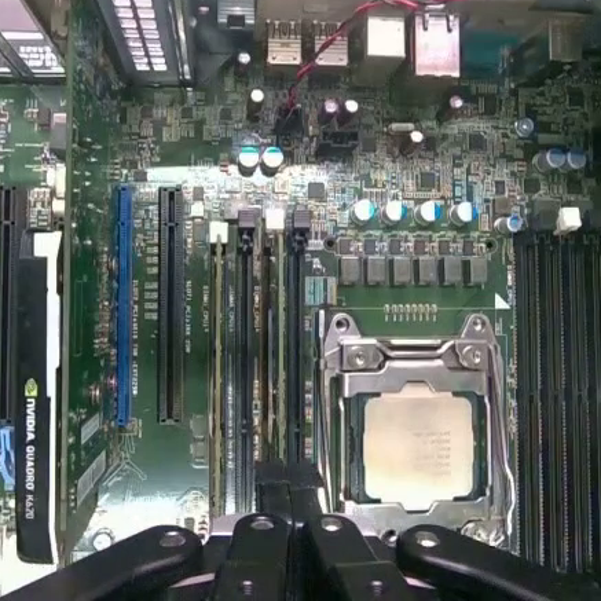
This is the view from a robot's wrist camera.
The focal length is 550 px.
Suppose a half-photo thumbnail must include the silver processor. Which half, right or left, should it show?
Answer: Right
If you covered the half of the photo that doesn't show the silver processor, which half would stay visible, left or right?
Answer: Right
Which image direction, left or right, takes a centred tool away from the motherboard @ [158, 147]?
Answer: Right
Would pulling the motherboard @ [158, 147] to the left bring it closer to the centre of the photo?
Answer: No
